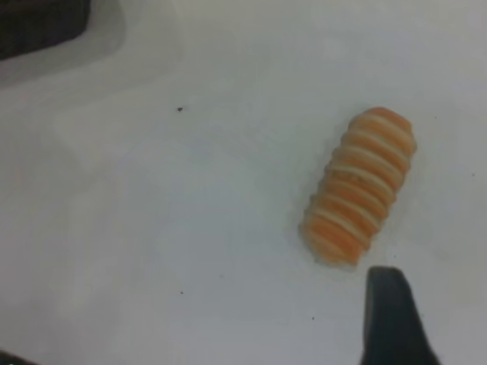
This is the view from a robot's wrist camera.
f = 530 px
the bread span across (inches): 2.4
